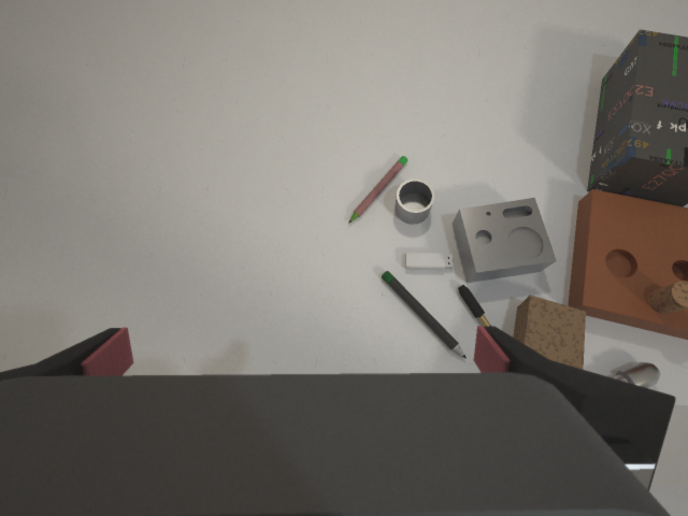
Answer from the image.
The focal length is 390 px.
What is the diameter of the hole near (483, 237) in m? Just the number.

0.015

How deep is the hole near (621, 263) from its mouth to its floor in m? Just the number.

0.009

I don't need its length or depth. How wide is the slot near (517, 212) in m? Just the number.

0.011

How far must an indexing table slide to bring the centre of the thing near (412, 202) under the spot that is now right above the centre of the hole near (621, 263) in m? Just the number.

0.204

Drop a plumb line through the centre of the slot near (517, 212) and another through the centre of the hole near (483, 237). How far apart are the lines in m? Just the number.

0.044

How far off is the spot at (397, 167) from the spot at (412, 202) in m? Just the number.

0.045

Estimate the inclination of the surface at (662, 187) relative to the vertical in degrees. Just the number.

0

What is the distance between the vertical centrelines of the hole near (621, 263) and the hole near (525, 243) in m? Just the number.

0.091

